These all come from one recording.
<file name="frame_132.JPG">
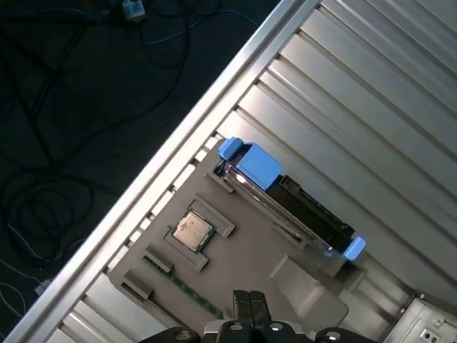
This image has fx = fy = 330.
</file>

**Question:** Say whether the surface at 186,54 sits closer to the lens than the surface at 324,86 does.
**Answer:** No

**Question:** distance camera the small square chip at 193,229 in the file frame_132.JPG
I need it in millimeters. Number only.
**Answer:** 351

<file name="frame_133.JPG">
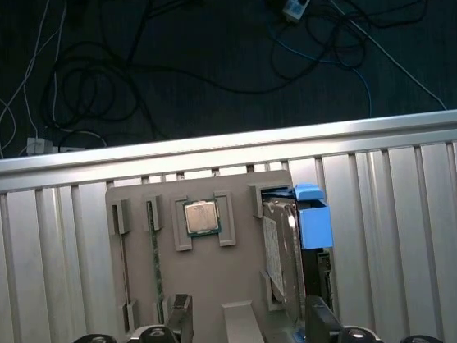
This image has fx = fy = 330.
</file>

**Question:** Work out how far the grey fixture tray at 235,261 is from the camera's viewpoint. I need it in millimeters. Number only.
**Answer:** 355

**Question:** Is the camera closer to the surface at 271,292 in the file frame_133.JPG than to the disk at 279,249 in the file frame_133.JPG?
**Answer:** No

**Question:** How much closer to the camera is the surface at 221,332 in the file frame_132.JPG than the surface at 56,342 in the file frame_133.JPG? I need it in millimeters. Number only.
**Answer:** 241

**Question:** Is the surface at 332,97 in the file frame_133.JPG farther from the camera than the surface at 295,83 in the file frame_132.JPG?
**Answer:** Yes

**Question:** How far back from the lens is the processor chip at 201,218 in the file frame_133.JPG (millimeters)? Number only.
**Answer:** 346

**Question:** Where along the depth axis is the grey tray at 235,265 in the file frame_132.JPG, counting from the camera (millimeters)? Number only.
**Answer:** 361

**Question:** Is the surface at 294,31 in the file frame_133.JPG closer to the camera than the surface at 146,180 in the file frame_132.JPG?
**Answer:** No

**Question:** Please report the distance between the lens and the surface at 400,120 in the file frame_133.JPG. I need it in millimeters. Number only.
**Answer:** 383

